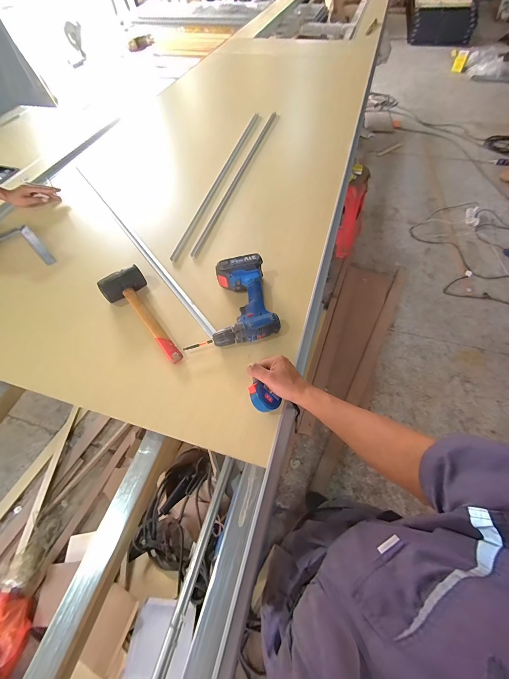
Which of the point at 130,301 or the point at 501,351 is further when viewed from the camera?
the point at 501,351

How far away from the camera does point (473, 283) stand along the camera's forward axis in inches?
78.50

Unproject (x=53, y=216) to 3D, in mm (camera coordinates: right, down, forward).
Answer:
(-733, -449, 1015)

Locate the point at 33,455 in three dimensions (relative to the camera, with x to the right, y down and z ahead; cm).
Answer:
(-122.3, 64.1, 153.9)

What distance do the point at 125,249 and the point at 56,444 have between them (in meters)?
1.28

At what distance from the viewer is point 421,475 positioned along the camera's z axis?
1.203ft

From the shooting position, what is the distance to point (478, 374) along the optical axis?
5.428ft

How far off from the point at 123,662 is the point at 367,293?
7.218ft

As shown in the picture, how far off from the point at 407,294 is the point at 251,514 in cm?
199.5

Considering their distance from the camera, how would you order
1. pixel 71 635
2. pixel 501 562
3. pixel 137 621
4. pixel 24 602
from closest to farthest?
pixel 501 562 → pixel 71 635 → pixel 137 621 → pixel 24 602

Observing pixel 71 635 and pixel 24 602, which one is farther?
pixel 24 602

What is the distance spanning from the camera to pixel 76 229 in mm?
950

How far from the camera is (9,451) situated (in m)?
1.50

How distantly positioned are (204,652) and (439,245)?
2.71m

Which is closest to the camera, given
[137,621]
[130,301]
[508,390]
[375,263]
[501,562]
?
[501,562]

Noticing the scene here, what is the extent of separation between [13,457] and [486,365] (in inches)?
108.74

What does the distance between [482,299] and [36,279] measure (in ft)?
8.28

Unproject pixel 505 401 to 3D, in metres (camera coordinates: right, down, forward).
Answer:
(1.414, 0.351, 1.564)

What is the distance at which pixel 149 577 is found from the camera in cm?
114.6

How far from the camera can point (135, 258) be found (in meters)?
0.84

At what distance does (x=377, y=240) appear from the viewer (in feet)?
7.42

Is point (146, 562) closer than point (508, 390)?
Yes

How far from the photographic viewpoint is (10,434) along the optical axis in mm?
1522
